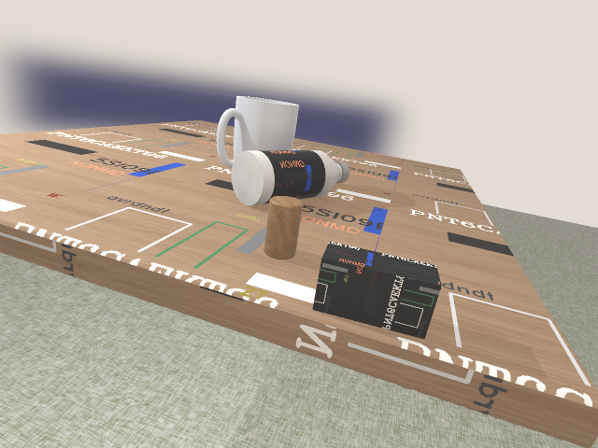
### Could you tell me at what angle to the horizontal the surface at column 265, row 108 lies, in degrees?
90

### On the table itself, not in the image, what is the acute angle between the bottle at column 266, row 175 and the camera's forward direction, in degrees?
44

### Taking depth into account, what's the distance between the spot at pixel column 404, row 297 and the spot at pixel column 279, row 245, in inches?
4.3

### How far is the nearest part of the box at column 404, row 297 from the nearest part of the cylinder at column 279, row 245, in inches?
1.9

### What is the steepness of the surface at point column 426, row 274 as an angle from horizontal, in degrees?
0

